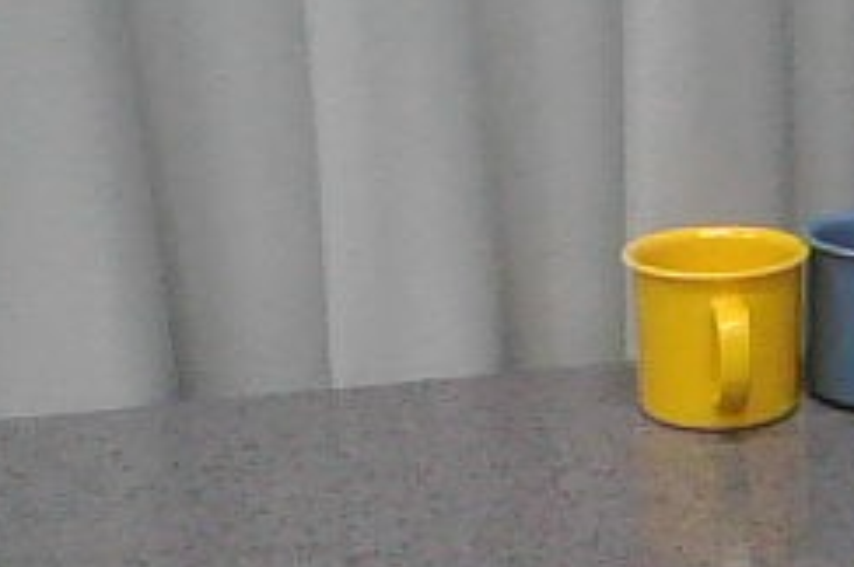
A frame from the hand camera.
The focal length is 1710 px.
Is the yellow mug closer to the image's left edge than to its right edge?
No
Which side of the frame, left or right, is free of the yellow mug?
Left
